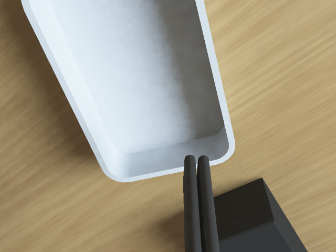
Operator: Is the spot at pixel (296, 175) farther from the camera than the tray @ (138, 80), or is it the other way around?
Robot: Measured from the camera, the farther of the spot at pixel (296, 175) and the tray @ (138, 80) is the spot at pixel (296, 175).
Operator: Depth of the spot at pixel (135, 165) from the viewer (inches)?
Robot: The distance between the lens and the spot at pixel (135, 165) is 6.7 in.
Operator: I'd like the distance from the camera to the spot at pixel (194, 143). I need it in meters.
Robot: In camera coordinates, the spot at pixel (194, 143) has a depth of 0.172 m.
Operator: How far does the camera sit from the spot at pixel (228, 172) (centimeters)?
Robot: From the viewpoint of this photo, the spot at pixel (228, 172) is 18.9 cm away.
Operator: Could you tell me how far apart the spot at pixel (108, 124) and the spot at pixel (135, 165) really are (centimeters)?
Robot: The direct distance between the spot at pixel (108, 124) and the spot at pixel (135, 165) works out to 2.2 cm.
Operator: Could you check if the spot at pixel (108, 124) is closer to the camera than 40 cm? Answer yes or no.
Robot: Yes
